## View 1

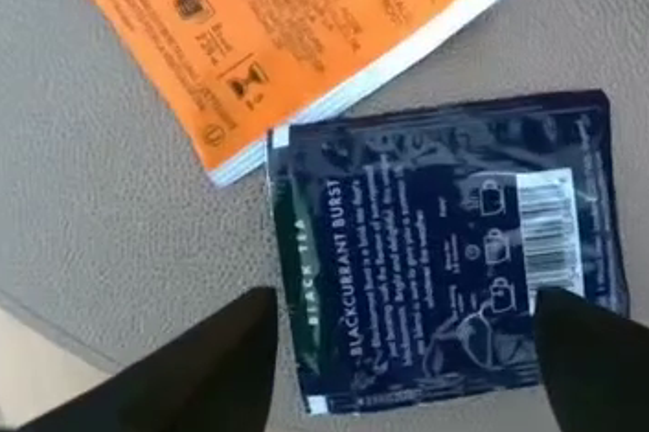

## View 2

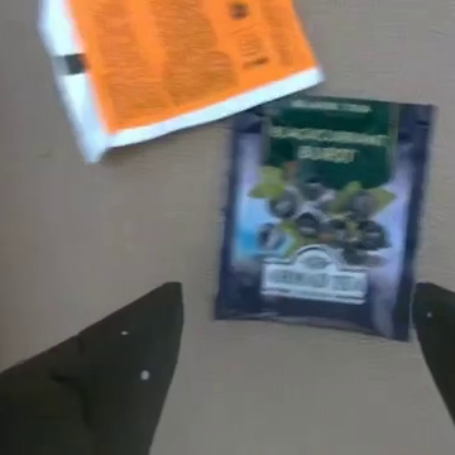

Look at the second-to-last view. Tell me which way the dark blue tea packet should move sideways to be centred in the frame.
left
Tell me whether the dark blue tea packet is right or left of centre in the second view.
right
